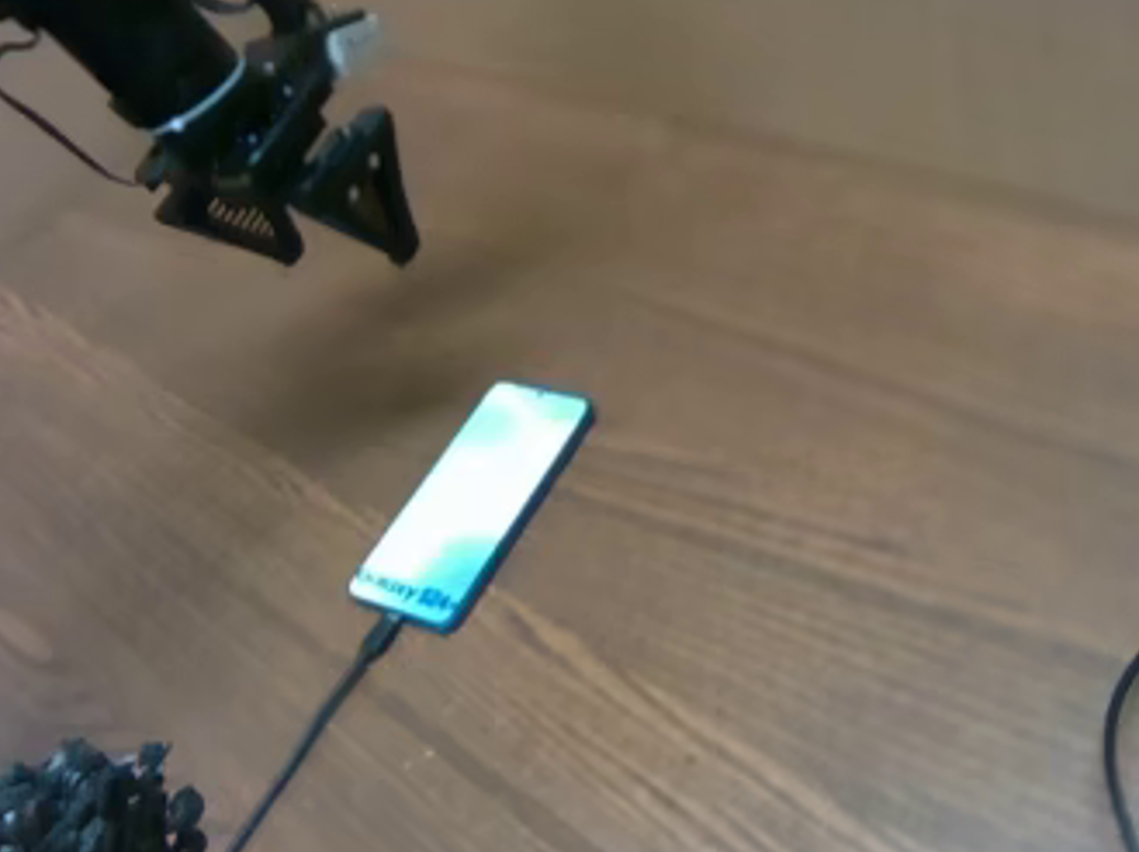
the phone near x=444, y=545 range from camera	60.5 centimeters
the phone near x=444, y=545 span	15.6 centimeters
